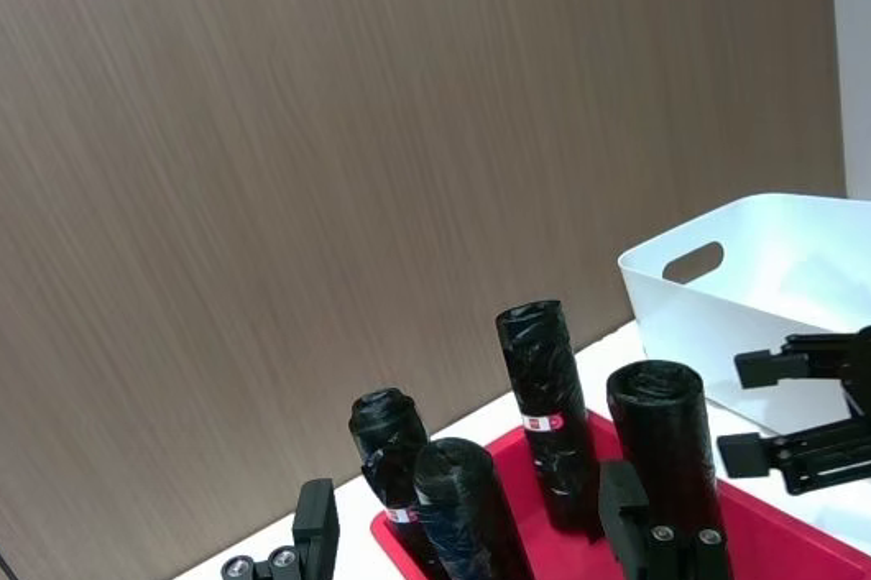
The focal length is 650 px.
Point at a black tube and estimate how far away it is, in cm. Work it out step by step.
Pixel: (465, 516)
Opposite edges: (437, 550), (515, 522)
Span in pixels = sqrt((515 - 437)^2 + (550 - 522)^2) = 83 px
Actual span: about 4.1 cm
Distance from the camera = focal length * actual span / span in pixels = 650 * 4.1 / 83 = 32.1 cm
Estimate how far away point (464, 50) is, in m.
0.58
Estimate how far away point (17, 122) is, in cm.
44.0
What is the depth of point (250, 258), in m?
0.53
